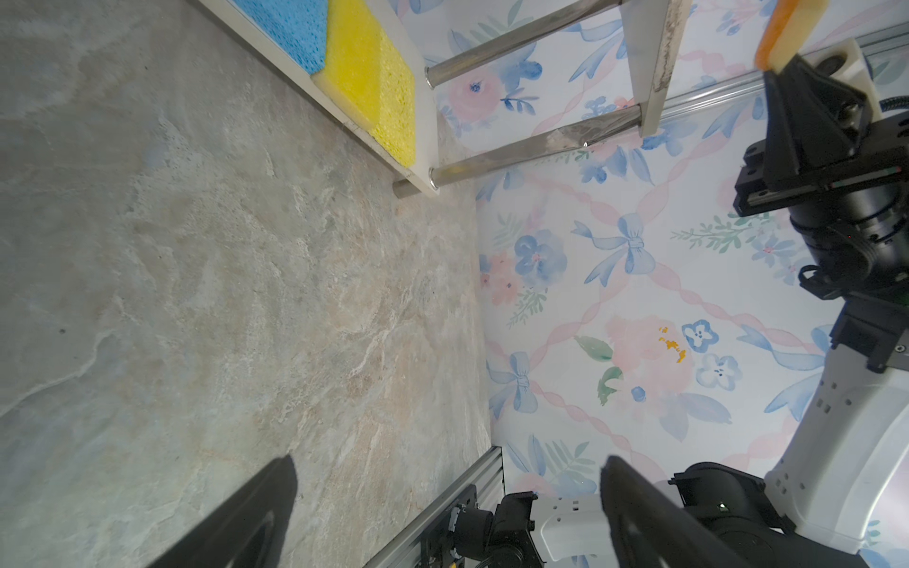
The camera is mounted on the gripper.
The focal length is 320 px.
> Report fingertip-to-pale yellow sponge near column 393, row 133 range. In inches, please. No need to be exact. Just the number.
13
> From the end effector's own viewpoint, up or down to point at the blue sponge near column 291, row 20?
up
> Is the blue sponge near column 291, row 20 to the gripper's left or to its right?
left
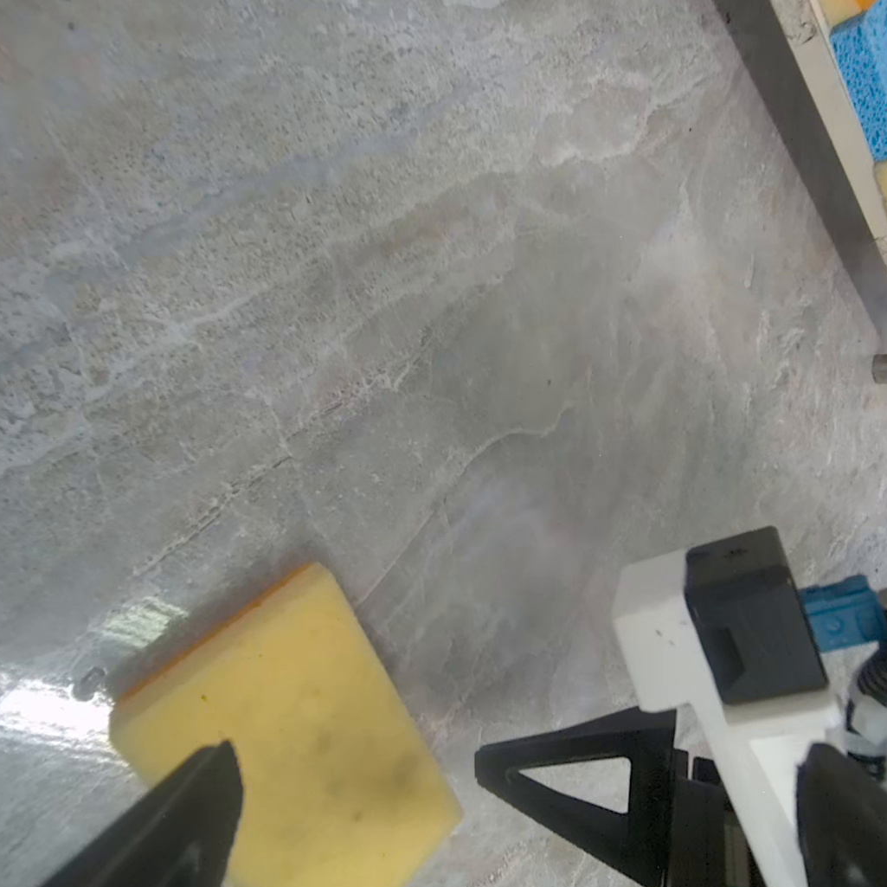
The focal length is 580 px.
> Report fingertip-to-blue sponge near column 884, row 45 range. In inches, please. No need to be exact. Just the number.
14
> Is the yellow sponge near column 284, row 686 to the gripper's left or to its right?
left
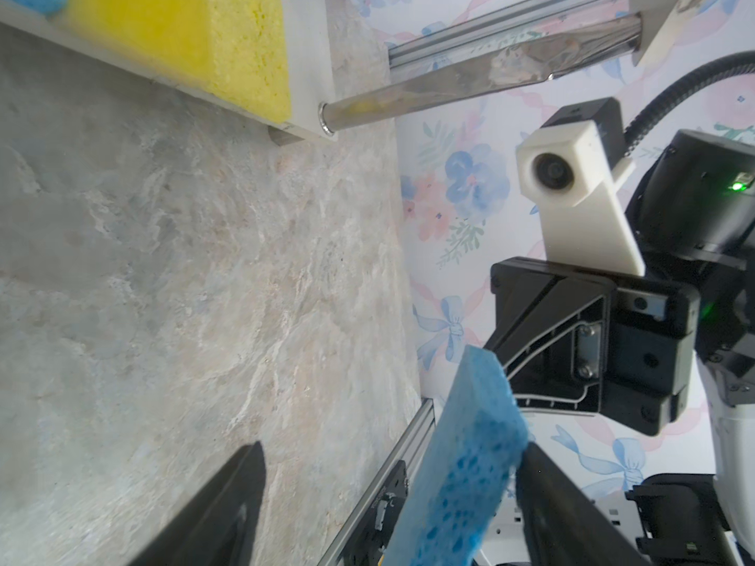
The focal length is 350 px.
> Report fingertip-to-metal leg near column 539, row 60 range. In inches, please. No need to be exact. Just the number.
12
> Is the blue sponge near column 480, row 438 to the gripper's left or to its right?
right
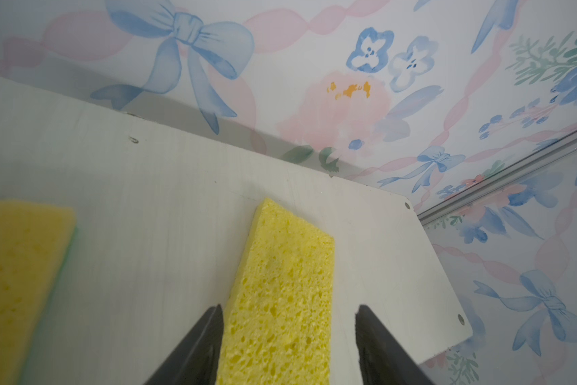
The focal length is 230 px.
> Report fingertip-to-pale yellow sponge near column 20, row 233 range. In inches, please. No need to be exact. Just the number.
5
